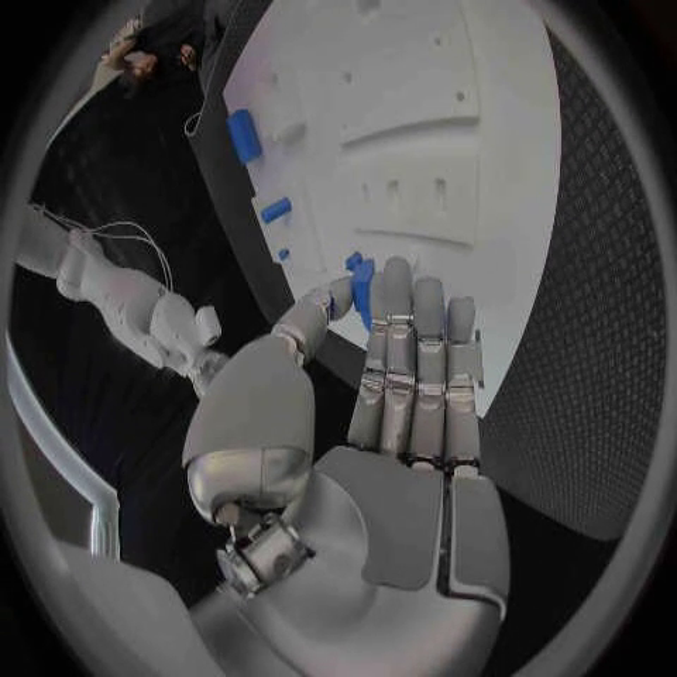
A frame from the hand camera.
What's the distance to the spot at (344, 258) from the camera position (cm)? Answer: 21.8 centimeters
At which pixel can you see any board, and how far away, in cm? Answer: (466, 157), 7.9 centimeters
